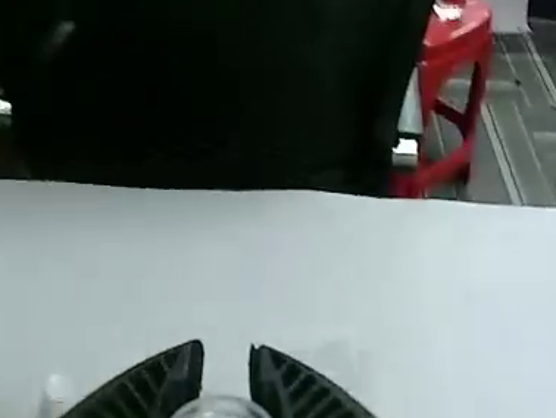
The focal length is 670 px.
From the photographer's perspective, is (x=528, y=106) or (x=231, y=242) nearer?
(x=231, y=242)

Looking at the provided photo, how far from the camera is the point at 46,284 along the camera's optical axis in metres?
0.48

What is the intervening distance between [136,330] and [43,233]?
4.76 inches

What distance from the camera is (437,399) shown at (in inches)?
16.78

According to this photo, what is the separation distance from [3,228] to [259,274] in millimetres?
205

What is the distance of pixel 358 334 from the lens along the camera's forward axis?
1.499 feet

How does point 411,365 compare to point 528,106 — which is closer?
point 411,365

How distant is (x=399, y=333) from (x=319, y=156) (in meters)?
0.30

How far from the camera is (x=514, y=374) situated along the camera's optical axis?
440 millimetres

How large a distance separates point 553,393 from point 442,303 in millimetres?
89

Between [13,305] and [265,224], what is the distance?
19.6 centimetres

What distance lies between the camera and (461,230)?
52.3cm

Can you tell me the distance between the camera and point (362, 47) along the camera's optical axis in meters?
0.62

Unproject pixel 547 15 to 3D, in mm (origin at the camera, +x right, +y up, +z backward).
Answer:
(826, 592, -2171)

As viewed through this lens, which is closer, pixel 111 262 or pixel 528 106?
pixel 111 262

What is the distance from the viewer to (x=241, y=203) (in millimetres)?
536

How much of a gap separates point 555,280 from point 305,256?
178 millimetres

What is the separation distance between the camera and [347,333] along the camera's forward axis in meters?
0.46

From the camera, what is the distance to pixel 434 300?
1.568ft

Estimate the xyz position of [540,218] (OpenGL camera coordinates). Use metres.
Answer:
(0.202, -0.008, -0.535)

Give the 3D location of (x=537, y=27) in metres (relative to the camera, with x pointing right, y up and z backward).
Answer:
(0.791, 0.553, -2.156)
